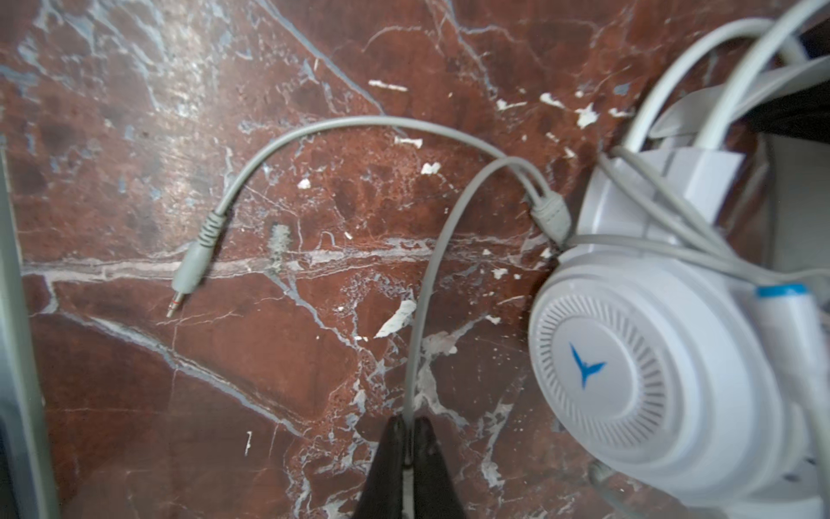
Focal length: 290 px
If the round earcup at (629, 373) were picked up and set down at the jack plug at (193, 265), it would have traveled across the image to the left.
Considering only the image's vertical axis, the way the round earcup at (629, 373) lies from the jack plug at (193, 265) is down.
